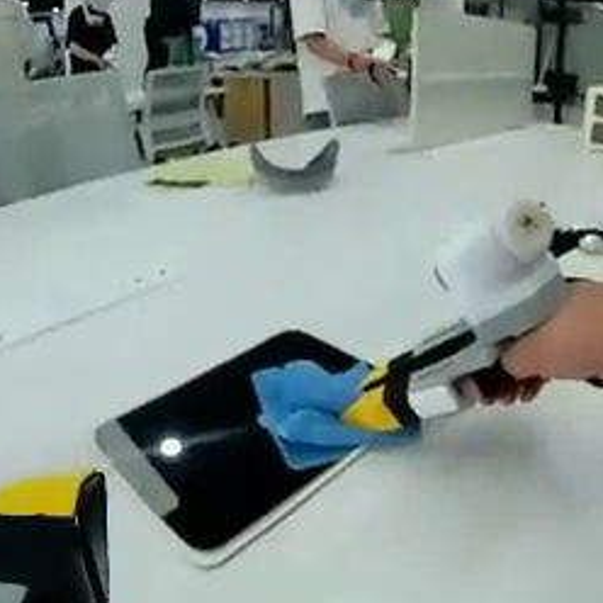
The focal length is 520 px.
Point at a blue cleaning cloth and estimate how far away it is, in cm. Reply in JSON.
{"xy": [302, 399], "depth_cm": 37.5}
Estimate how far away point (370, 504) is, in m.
0.316
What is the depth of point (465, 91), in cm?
142.0
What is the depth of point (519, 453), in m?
0.360
